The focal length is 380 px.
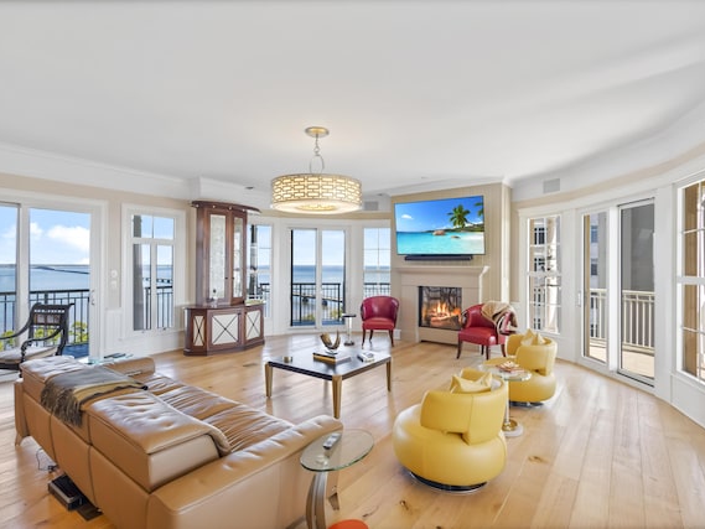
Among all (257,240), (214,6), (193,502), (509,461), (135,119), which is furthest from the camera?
(257,240)

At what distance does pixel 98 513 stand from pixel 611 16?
393 centimetres

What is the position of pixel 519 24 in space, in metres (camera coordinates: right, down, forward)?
(0.93, -1.34, 2.12)

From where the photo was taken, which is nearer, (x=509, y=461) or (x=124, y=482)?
(x=124, y=482)

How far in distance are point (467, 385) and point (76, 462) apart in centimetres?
223

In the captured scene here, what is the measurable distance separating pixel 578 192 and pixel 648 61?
302 centimetres

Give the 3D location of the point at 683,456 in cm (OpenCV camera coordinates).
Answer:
(241, 140, 277)

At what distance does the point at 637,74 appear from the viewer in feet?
8.93

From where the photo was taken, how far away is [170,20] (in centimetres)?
209

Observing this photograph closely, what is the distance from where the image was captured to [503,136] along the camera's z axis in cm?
405

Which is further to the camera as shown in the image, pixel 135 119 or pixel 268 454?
pixel 135 119

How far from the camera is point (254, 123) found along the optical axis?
12.0 ft

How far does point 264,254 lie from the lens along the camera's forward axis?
735cm

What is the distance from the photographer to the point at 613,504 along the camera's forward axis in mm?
2220

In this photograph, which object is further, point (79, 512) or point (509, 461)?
point (509, 461)

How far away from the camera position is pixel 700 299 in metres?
3.53

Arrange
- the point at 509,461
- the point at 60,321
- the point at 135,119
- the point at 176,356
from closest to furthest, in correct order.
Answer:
the point at 509,461
the point at 135,119
the point at 60,321
the point at 176,356

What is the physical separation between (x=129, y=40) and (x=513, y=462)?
3.73 meters

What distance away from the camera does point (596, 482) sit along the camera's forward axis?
2439 mm

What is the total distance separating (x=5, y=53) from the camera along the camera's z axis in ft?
8.00

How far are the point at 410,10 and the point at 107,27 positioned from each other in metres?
1.72

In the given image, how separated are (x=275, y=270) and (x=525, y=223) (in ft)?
15.0

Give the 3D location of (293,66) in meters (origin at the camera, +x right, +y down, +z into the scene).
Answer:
(-0.41, -1.35, 2.58)
